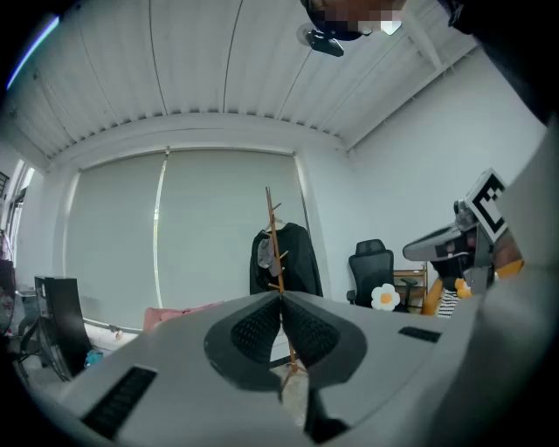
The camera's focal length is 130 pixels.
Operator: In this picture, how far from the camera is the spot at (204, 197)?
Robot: 1.397 m
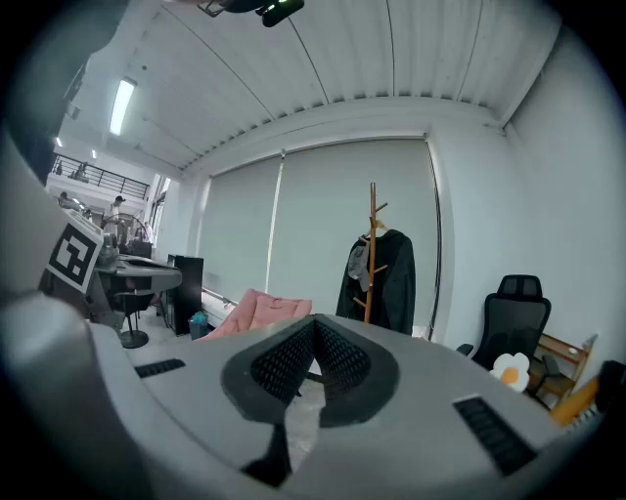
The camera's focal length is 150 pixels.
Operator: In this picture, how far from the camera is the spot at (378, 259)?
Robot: 0.895 m
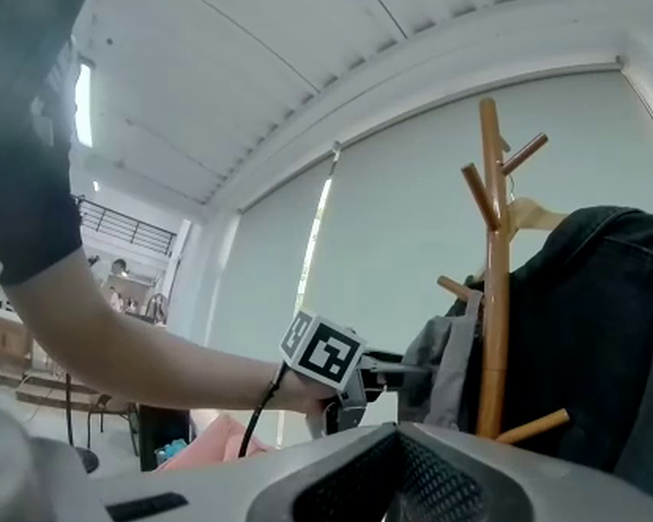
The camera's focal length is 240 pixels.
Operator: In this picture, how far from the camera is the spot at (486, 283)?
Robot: 0.261 m
